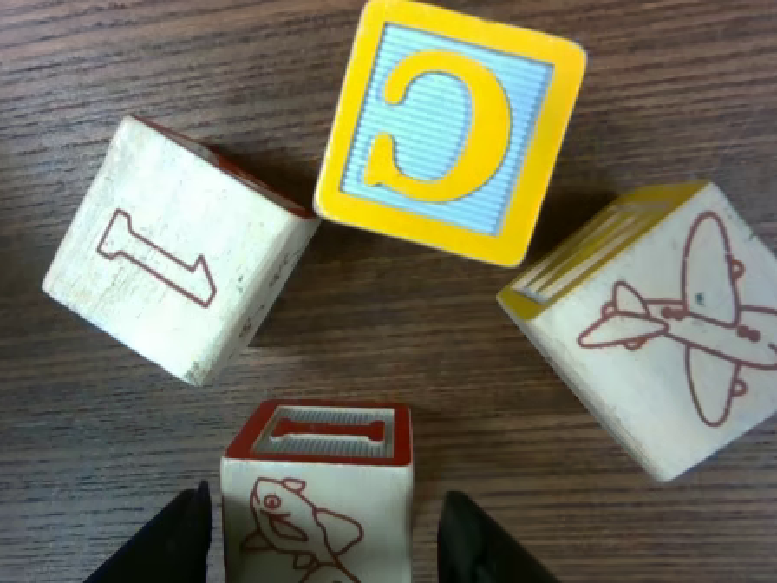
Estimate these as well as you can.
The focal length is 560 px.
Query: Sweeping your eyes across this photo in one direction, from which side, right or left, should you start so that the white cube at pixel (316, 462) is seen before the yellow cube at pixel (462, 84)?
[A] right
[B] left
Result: [B] left
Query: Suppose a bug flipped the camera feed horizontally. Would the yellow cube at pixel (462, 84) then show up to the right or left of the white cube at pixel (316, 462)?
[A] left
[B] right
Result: [A] left
